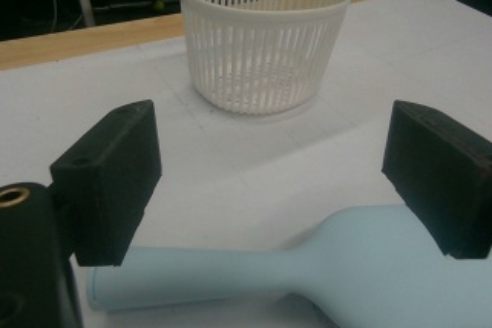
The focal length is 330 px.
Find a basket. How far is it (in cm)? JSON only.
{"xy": [268, 49], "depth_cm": 24.2}
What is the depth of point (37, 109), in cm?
26.8
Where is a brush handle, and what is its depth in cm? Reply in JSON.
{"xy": [164, 276], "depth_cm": 15.8}
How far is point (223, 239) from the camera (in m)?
0.204
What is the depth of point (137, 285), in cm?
15.7
